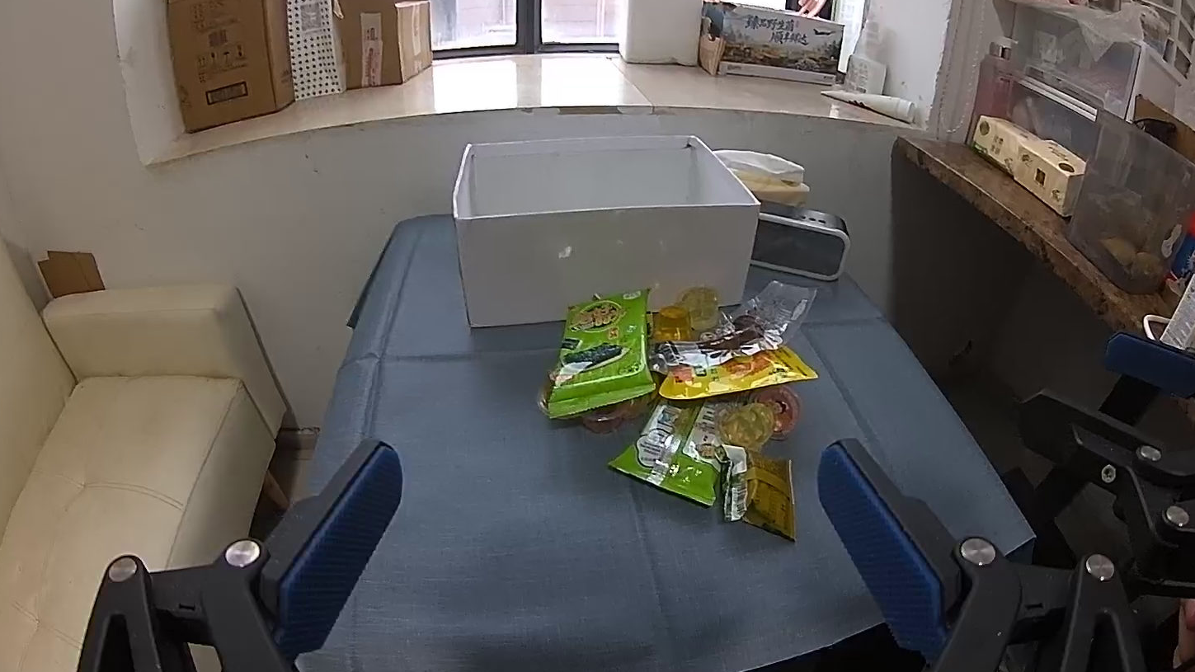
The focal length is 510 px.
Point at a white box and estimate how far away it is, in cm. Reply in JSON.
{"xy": [561, 222], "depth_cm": 43.3}
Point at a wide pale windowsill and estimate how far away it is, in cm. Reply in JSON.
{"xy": [551, 81], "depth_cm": 83.9}
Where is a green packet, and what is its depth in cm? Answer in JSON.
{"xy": [602, 367], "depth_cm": 36.9}
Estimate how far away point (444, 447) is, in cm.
36.2
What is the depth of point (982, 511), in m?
0.31
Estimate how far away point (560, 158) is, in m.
0.60
